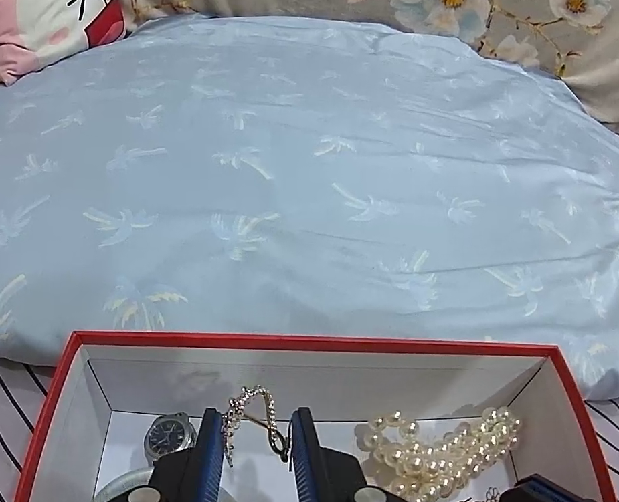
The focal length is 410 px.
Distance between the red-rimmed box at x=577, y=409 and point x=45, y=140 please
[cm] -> 44.1 cm
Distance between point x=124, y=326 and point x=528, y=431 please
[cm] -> 21.6 cm
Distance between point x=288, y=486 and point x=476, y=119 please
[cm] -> 52.3 cm
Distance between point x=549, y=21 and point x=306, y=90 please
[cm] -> 71.4 cm
